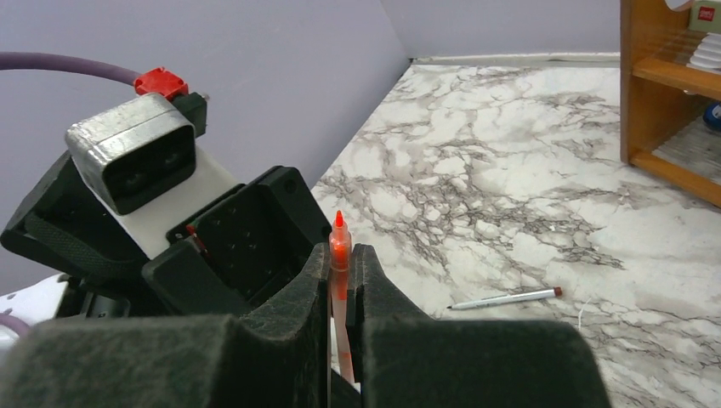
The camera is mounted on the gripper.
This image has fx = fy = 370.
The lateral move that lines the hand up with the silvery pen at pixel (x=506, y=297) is 0.180 meters right.
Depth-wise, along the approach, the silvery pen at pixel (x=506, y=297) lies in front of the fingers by 0.115 meters.
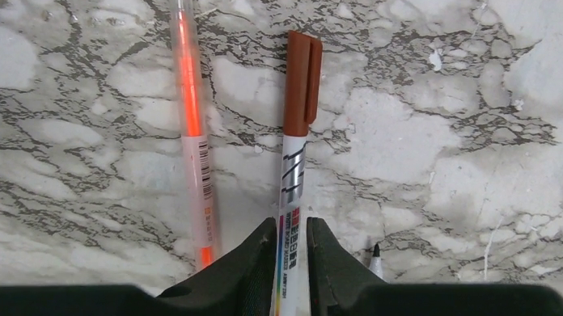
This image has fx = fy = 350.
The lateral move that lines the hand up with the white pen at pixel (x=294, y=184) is 0.001 meters right.
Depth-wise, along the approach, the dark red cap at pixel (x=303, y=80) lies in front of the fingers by 0.039 meters.
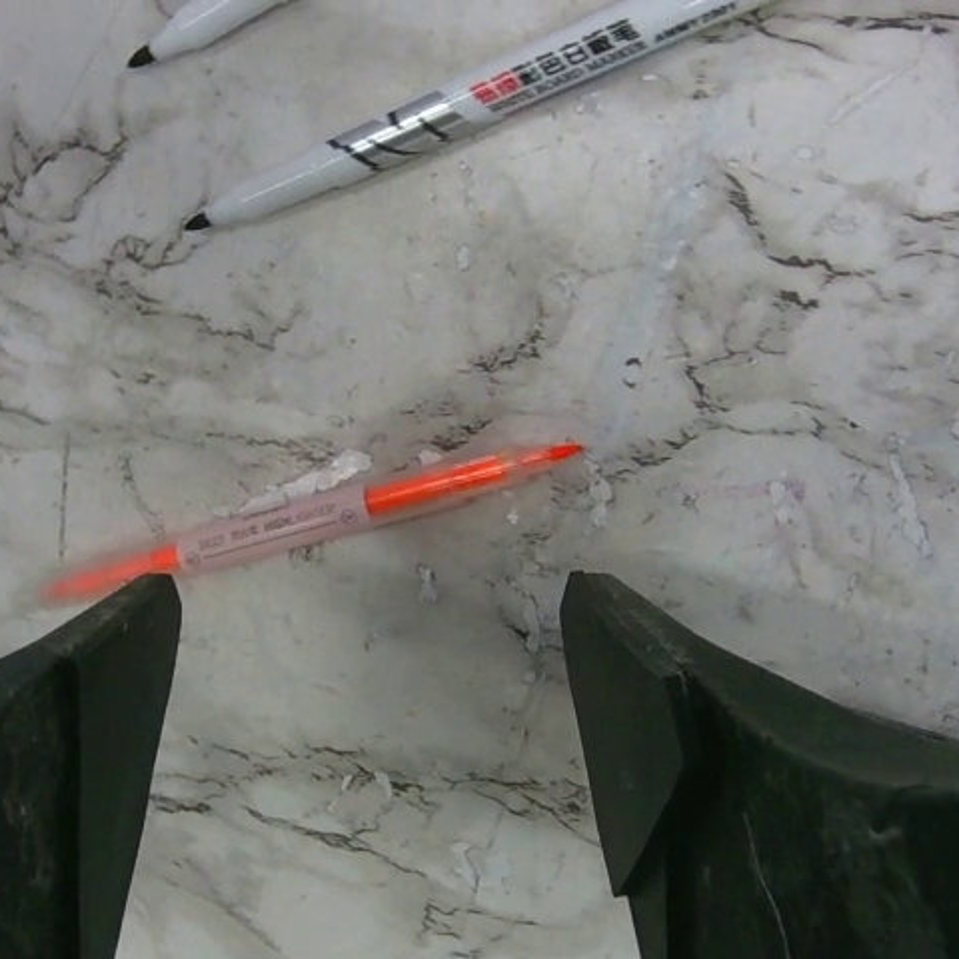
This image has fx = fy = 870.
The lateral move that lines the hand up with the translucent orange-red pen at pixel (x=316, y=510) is 0.014 meters left.
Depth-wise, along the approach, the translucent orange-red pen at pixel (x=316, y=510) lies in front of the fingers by 0.038 meters.
